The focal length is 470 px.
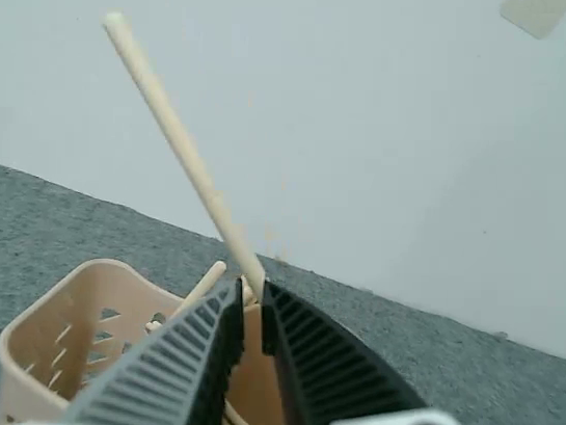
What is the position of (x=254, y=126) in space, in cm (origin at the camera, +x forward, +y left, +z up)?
(54.5, 3.3, 10.0)

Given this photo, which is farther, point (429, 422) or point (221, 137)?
point (221, 137)

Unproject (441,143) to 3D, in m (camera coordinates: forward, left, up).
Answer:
(0.544, -0.182, 0.078)

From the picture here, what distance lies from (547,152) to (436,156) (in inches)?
4.75

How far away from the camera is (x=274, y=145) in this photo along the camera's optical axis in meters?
0.556

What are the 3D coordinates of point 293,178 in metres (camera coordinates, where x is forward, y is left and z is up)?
(0.573, -0.013, 0.042)

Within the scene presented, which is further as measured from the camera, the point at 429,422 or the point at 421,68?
the point at 421,68

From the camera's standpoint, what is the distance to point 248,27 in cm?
49.0

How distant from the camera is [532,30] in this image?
19.00 inches

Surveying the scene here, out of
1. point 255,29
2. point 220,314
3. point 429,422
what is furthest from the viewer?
point 255,29

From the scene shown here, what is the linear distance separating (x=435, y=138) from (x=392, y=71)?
94 mm

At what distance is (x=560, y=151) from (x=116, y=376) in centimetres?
57.5

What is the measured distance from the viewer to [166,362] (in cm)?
9.2

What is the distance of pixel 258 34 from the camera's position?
49.3 cm

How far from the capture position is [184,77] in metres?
0.517

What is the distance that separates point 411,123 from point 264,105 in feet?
0.549

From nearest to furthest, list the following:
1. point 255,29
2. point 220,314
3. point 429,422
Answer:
point 429,422, point 220,314, point 255,29

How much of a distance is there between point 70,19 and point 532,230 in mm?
580

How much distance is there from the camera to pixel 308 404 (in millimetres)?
86

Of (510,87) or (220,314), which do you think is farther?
(510,87)

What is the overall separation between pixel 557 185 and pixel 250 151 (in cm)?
36.0

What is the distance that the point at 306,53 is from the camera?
50.1cm

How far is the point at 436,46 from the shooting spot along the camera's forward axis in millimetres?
493
